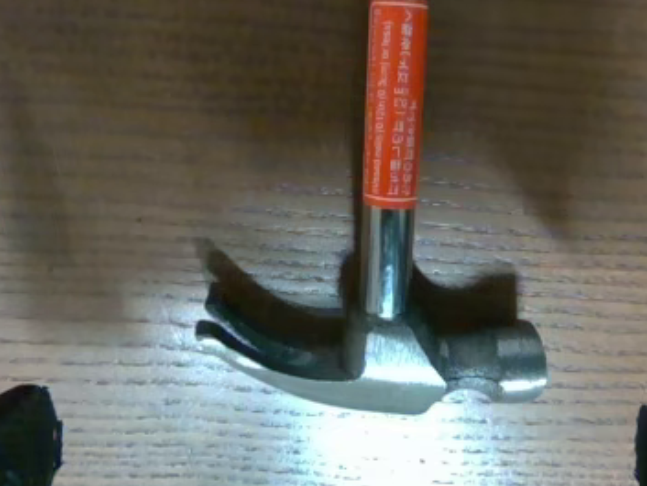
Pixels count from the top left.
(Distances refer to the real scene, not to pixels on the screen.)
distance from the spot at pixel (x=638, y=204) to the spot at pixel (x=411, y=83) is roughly 0.059 metres
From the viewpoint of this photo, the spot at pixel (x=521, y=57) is 0.112 metres away.
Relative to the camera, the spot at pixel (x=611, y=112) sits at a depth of 0.115 metres.
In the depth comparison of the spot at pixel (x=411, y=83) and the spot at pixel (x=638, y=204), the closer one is the spot at pixel (x=411, y=83).
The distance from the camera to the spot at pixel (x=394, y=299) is 0.112 metres.
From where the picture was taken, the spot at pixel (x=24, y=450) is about 0.091 metres away.
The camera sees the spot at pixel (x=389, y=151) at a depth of 0.103 metres.
